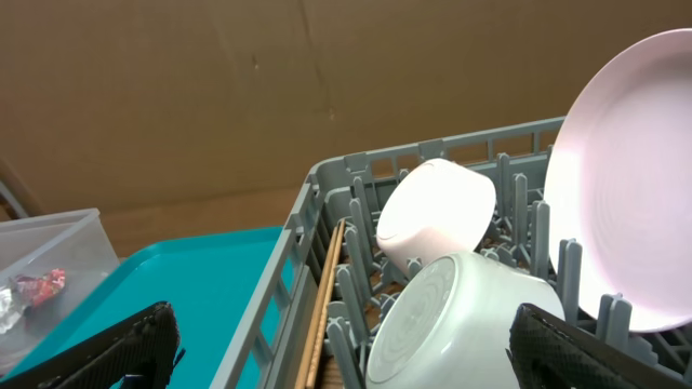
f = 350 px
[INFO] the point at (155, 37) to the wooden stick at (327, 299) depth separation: 25 cm.
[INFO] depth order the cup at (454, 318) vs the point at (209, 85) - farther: The point at (209, 85).
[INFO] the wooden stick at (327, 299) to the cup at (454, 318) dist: 19 cm.
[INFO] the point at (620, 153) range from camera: 27 cm.
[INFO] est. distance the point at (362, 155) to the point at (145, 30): 44 cm.
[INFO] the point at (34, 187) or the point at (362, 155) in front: The point at (362, 155).
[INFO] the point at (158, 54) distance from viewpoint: 60 cm.
